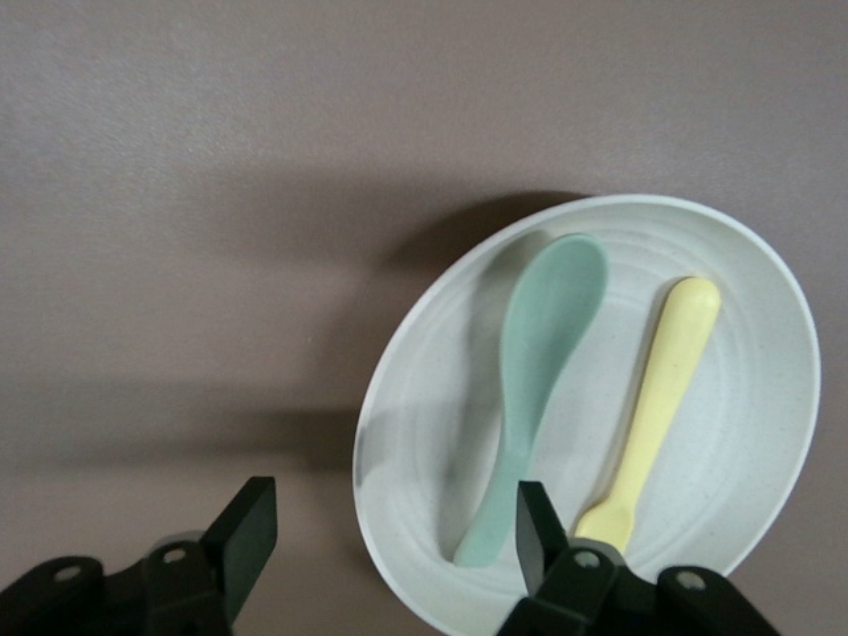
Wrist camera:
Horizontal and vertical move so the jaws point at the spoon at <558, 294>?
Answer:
5.7 cm right / 7.1 cm up
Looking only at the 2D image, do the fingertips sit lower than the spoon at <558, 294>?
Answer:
yes
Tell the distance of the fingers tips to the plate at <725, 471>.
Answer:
17.1 cm
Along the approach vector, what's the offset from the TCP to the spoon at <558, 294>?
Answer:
2.7 cm
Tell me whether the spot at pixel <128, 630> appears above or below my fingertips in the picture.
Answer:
below
